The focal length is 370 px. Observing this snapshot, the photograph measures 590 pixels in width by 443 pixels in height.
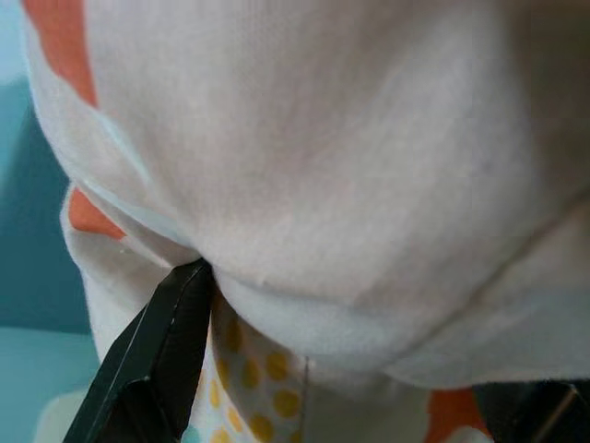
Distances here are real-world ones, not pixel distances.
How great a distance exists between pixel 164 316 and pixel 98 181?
3.2 centimetres

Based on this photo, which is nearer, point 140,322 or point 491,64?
point 491,64

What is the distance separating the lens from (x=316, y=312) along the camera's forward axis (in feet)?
0.200

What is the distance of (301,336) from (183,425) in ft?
0.117

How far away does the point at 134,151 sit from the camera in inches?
2.59

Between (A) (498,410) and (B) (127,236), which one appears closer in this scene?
(A) (498,410)

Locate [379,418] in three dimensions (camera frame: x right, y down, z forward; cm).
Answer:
(1.9, 4.7, 8.6)

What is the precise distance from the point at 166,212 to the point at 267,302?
26mm

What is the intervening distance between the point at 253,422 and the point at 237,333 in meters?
0.025

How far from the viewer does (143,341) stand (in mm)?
73

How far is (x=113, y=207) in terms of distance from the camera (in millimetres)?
89

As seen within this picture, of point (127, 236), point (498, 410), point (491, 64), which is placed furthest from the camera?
point (127, 236)

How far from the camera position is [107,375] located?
0.225 ft

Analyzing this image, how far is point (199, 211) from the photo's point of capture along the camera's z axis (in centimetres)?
6.3

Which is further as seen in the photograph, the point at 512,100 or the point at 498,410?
the point at 498,410

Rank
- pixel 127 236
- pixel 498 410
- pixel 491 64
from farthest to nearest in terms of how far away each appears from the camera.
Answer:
pixel 127 236, pixel 498 410, pixel 491 64

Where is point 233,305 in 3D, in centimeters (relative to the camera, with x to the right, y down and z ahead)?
(-1.4, 2.0, 8.4)

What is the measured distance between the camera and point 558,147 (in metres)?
0.053

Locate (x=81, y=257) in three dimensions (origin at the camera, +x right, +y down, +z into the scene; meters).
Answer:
(-0.063, 0.012, 0.109)

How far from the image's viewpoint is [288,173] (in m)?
0.055

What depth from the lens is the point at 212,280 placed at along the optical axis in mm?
97

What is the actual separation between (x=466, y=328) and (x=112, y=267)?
0.312 feet

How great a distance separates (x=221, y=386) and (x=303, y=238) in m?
0.067
